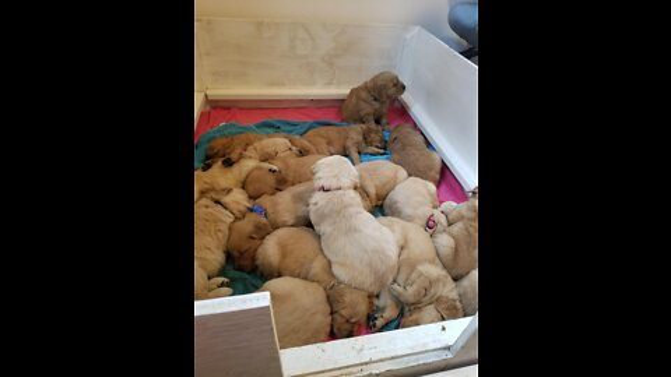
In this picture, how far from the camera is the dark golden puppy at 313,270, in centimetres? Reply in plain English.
The dark golden puppy at 313,270 sits 128.6 centimetres from the camera.
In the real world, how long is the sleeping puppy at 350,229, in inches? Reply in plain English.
Physically, the sleeping puppy at 350,229 is about 15.3 inches in length.
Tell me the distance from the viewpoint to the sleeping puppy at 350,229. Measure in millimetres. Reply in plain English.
The depth of the sleeping puppy at 350,229 is 1295 millimetres.
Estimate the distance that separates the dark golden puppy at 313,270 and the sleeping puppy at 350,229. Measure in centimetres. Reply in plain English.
The sleeping puppy at 350,229 lies at a distance from the dark golden puppy at 313,270 of about 13.5 centimetres.
